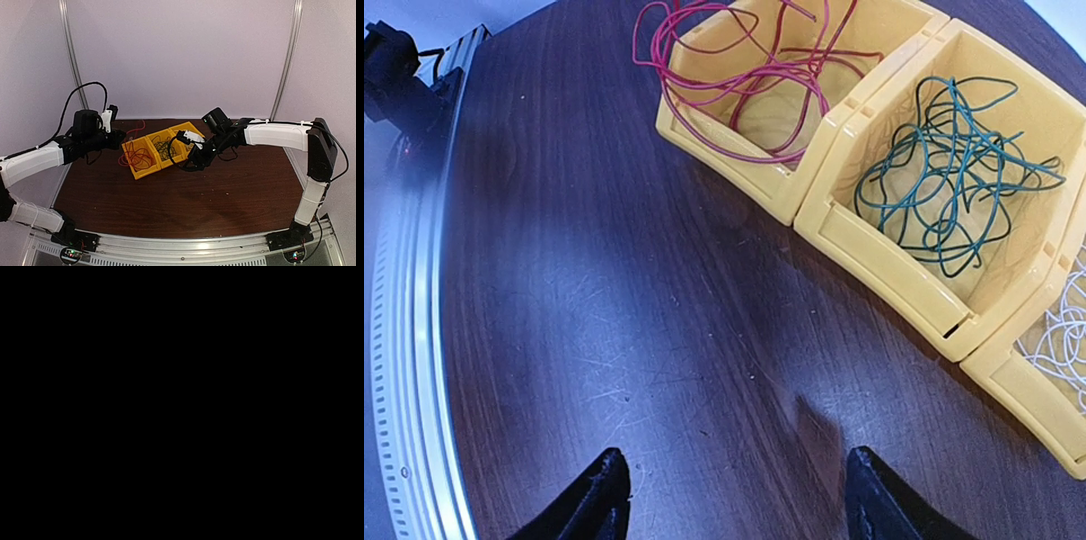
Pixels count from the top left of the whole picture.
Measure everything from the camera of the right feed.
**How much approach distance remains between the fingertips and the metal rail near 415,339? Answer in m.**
Looks like 0.152 m.

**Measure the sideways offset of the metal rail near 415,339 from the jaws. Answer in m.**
0.291 m to the left to line up with the metal rail near 415,339.

